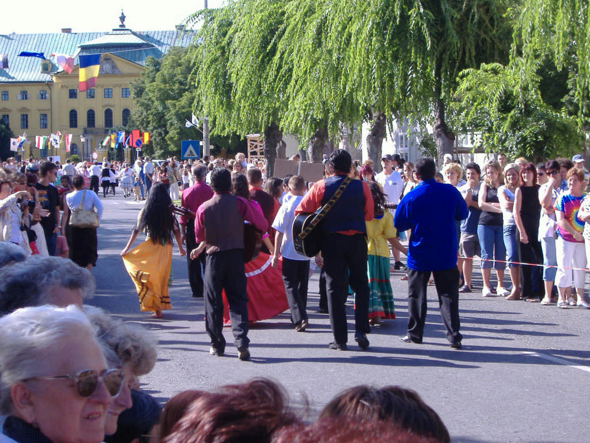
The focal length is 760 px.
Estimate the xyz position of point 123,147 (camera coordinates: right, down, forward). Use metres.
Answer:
(-16.92, -7.23, 74.94)

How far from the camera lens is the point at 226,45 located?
74.3ft

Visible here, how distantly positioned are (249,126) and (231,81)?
1.79 m

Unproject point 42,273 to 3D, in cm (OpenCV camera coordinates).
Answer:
(-121, 25, 367)

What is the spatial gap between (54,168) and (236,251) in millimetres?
5214

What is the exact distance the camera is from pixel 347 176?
7316 mm

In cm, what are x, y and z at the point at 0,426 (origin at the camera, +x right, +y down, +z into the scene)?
(-85, 59, 220)

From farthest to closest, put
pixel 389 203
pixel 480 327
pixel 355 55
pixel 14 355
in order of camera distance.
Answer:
pixel 355 55 > pixel 389 203 > pixel 480 327 > pixel 14 355

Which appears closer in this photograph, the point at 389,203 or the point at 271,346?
the point at 271,346

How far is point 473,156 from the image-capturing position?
105ft

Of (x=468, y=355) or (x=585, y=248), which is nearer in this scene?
(x=468, y=355)

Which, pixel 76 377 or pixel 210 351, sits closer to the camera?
pixel 76 377

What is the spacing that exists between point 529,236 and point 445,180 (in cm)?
192

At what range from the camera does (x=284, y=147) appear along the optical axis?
2991cm

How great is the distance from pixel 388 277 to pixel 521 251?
265 cm

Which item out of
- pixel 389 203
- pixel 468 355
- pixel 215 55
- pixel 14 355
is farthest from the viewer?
pixel 215 55

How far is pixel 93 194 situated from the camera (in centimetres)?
1106

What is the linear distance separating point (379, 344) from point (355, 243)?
114cm

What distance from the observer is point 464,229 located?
10930 mm

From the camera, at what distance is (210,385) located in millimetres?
6125

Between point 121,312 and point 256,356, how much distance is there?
9.59 feet

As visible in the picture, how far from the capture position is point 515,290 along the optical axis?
10.2 meters

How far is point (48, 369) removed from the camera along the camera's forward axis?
212 centimetres
